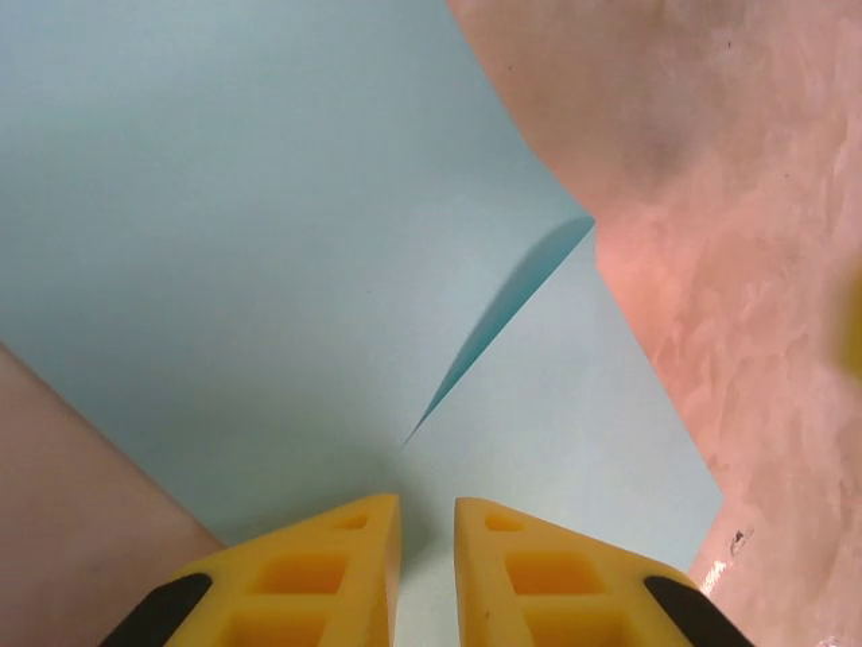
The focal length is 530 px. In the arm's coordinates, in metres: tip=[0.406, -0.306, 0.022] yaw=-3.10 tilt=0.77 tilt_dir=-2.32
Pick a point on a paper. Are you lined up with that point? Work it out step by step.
Paper: pixel (560, 430)
Going straight down, the gripper lands at: (410, 514)
Offset right in the picture ≈ 0.040 m
Offset up in the picture ≈ 0.013 m
Picture right, in the arm's axes = (cos(yaw), sin(yaw)) = (cos(-3.10), sin(-3.10)) = (-0.999, -0.042)
Picture up, in the arm's axes = (-sin(yaw), cos(yaw)) = (0.042, -0.999)
Move = offset right × picture right + offset up × picture up = 0.040 × (-0.999, -0.042) + 0.013 × (0.042, -0.999) = (-0.039, -0.015) m
Target = tip + move = (0.406, -0.306) + (-0.039, -0.015) = (0.367, -0.321) m
Distance to move = √((-0.039)² + (-0.015)²) = 0.042 m
Lined up (within 0.02 m)? 0.042 ≥ 0.02, so no
